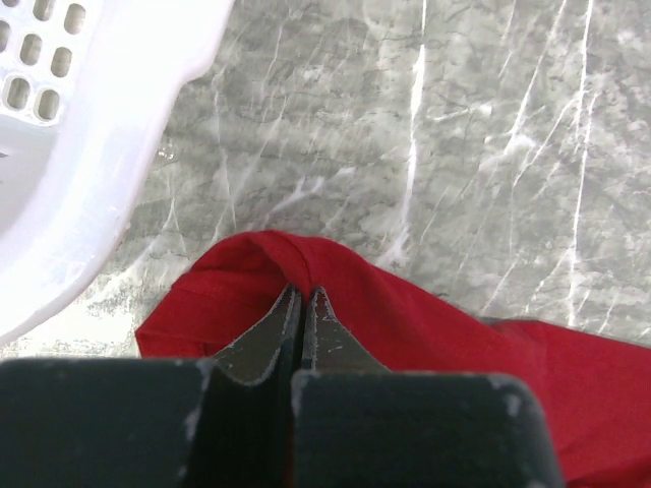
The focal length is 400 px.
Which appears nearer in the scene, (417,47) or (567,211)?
(417,47)

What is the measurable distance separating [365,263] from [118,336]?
0.110 m

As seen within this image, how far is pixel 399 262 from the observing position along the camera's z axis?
0.648ft

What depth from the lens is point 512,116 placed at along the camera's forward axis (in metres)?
0.203

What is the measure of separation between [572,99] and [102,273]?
247mm

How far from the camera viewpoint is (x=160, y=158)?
0.160 metres

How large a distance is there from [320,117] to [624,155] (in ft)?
0.601

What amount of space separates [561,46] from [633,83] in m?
0.054

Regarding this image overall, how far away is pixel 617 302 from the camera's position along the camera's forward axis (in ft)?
0.803

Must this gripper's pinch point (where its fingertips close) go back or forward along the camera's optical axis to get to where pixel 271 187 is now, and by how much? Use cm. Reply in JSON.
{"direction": "forward", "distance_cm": 2.5}

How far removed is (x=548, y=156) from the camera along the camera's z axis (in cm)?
21.4

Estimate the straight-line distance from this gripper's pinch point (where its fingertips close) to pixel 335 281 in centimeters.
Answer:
2.9

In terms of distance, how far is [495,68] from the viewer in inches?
7.74

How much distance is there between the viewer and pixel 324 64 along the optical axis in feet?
0.567

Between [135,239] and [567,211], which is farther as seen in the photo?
[567,211]

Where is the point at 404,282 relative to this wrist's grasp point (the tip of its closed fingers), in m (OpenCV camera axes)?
(0.044, -0.001, 0.041)

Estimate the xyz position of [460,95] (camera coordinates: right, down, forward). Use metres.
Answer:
(0.067, -0.074, 0.193)

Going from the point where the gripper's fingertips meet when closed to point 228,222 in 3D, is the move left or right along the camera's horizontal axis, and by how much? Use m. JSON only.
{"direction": "left", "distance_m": 0.035}

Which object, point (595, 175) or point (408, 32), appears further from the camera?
point (595, 175)

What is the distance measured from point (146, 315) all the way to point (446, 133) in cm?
16.1

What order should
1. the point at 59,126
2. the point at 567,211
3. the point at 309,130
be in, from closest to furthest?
the point at 59,126
the point at 309,130
the point at 567,211

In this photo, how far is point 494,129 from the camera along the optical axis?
0.662 ft

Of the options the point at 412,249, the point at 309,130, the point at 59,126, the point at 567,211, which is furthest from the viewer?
the point at 567,211

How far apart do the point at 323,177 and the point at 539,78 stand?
0.418ft

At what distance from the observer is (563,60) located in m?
0.207

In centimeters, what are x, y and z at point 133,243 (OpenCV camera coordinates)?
(-7.8, -0.1, 16.2)

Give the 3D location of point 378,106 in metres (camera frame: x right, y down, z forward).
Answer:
(0.025, -0.065, 0.183)
